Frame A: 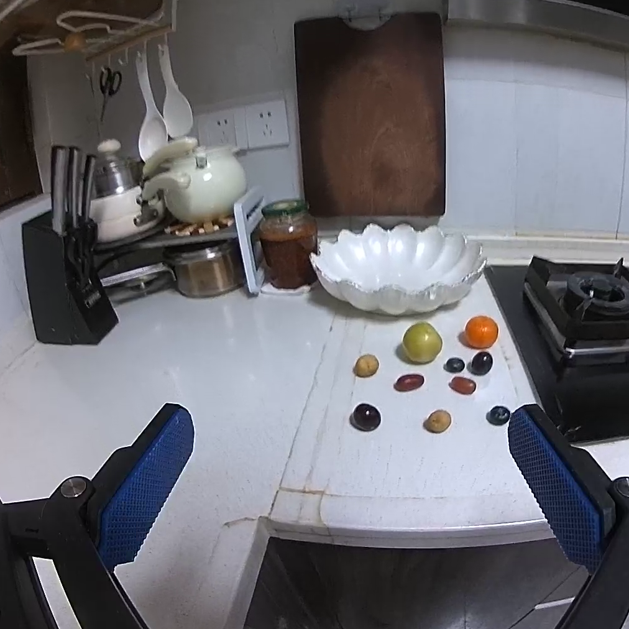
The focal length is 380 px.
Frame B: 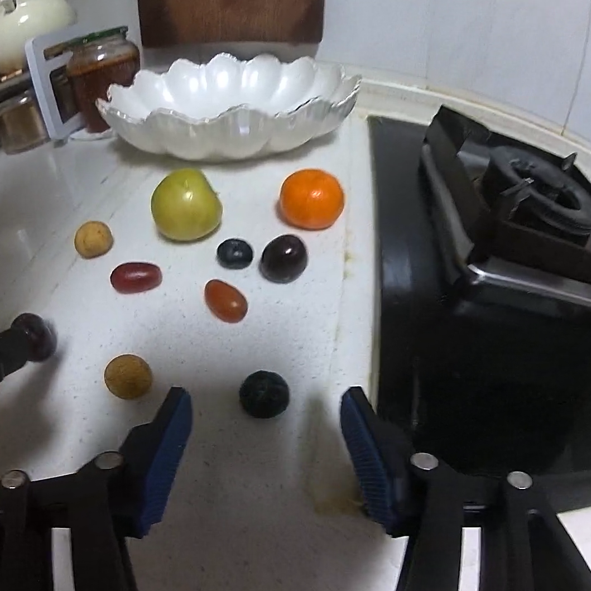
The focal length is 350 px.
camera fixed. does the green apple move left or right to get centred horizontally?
right
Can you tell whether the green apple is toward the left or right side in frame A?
right
